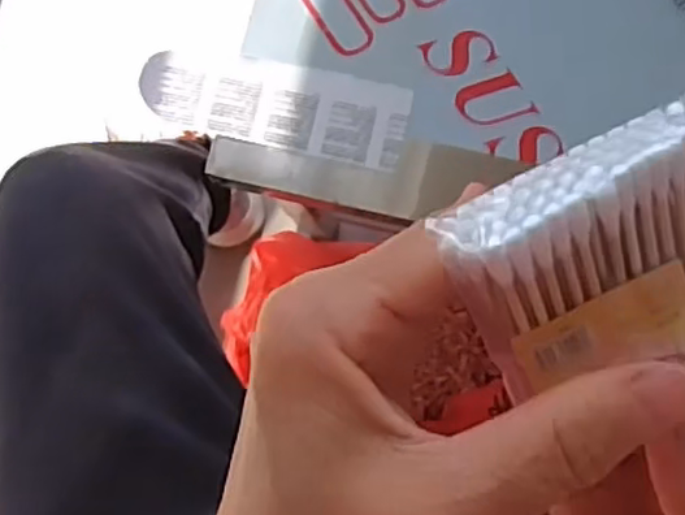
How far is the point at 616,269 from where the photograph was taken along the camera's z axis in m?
0.168

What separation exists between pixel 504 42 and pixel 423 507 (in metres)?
0.455

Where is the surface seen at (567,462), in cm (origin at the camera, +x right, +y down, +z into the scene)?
(4.3, 3.8, 15.9)

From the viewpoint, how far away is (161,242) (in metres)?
0.606

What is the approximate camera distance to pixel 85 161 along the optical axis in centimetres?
58.1

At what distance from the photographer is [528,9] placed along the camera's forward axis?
566 mm

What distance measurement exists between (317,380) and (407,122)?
40.2cm

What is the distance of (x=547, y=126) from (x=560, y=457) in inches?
16.76

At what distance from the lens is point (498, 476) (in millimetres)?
161

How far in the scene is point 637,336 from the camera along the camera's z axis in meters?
0.179

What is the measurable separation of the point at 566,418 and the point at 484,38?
44.3cm

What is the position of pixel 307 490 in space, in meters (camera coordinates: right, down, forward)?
(-0.006, 0.047, 0.175)

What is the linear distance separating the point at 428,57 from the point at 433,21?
1.06 inches

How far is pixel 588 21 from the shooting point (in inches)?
22.13

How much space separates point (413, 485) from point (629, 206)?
69 millimetres

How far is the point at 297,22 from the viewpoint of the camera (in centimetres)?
57.0

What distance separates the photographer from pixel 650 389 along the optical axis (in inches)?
6.15

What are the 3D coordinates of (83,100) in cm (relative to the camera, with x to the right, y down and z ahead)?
(-32.9, -20.4, 108.5)
